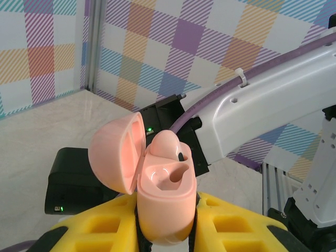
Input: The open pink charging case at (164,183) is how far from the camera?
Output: About 7.7 cm from the camera.
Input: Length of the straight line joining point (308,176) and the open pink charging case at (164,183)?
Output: 35.4 cm
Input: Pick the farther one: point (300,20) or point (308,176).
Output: Point (300,20) is the more distant one.
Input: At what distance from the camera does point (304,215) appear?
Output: Somewhere near 36.3 cm.
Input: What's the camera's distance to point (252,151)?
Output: Approximately 72.2 cm.
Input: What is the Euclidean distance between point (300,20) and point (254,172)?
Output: Roughly 44.5 cm in a straight line.
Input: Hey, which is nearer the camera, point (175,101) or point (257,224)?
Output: Point (257,224) is closer to the camera.
